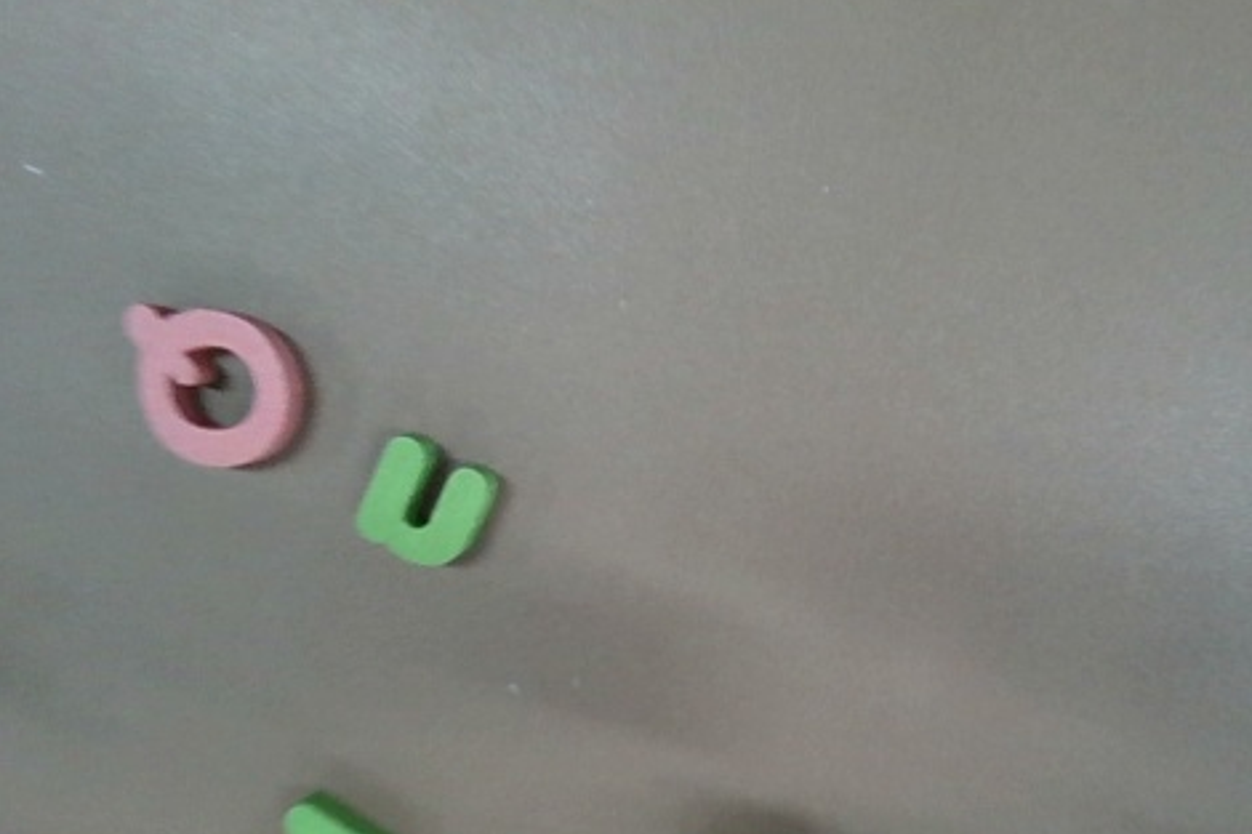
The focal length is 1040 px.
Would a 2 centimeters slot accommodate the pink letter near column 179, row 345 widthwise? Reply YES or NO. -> NO
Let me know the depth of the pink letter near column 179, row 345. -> I'd estimate 212 millimeters.
